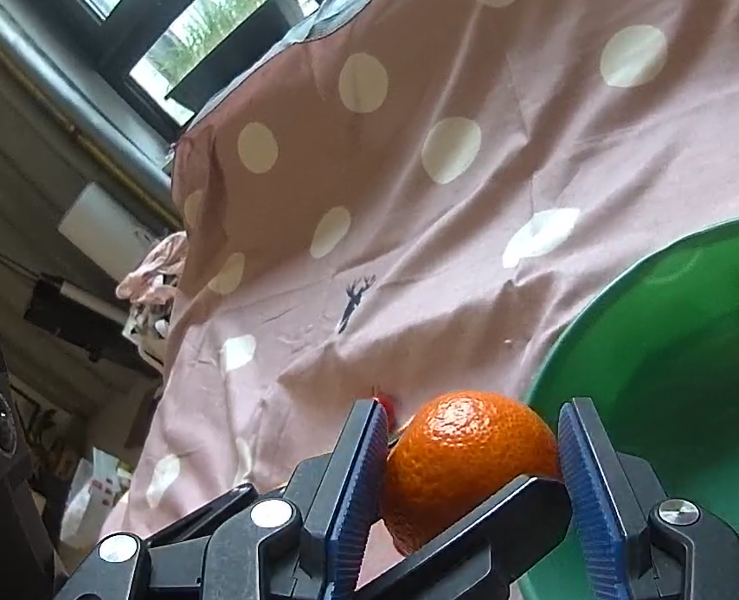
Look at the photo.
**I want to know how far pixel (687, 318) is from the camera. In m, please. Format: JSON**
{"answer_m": 0.226}

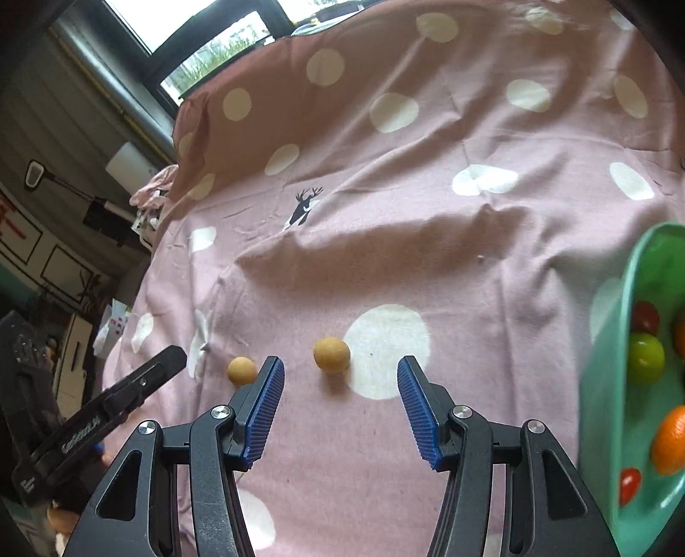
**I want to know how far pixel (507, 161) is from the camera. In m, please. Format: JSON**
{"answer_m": 0.209}

